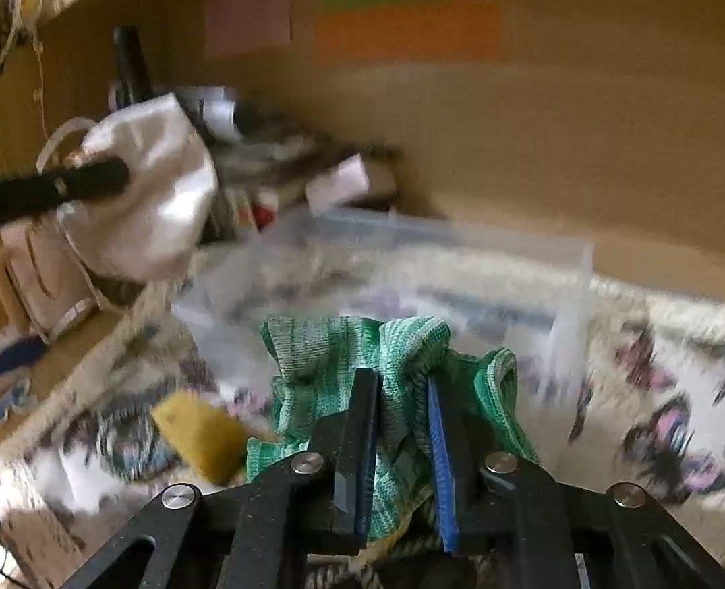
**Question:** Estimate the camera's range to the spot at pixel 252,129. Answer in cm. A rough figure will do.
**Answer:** 41 cm

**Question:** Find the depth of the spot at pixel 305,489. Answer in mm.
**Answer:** 74 mm

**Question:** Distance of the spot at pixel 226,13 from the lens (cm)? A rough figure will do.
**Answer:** 43 cm

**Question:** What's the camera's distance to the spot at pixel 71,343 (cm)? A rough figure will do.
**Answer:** 37 cm

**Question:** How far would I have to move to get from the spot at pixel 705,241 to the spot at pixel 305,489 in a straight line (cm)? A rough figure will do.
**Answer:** 44 cm

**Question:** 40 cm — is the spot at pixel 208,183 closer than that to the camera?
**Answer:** yes

